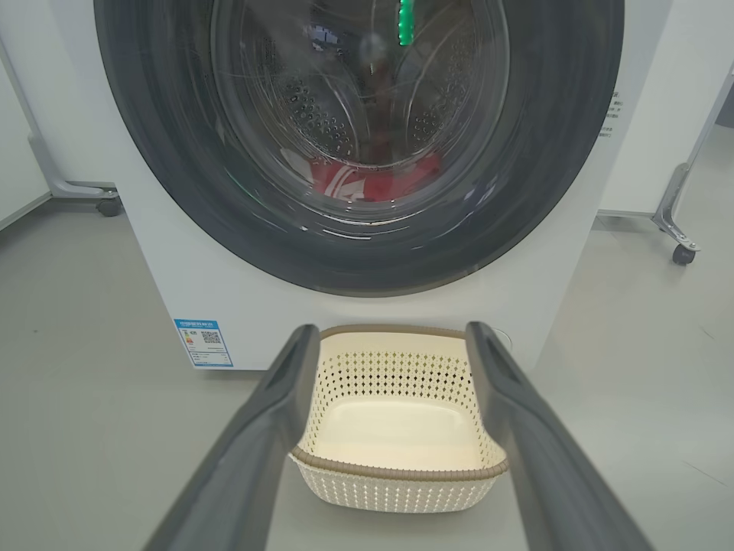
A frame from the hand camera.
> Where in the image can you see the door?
(x=547, y=153)
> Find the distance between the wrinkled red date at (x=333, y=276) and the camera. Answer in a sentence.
There isn't a wrinkled red date in this view.
